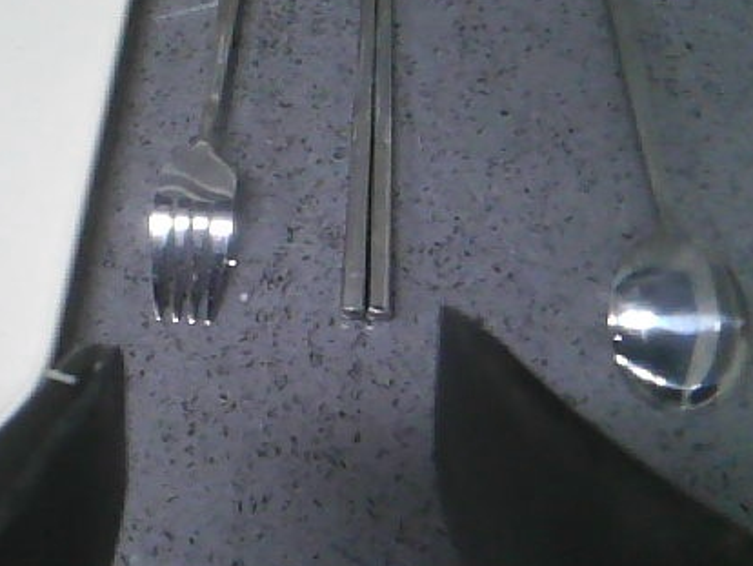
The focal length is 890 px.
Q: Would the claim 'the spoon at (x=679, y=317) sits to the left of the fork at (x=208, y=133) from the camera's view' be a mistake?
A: Yes.
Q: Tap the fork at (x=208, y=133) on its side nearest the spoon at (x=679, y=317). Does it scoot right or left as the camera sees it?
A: Left.
